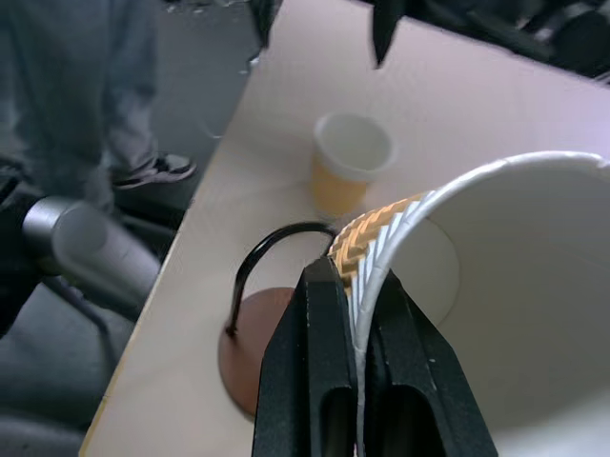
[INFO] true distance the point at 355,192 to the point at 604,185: 280 millimeters
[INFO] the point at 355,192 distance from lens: 349 millimeters
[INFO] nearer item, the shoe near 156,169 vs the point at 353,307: the point at 353,307
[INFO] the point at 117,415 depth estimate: 258 millimeters
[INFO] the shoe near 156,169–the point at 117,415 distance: 1070 millimeters
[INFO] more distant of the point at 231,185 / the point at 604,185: the point at 231,185
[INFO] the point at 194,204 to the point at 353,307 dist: 314 millimeters
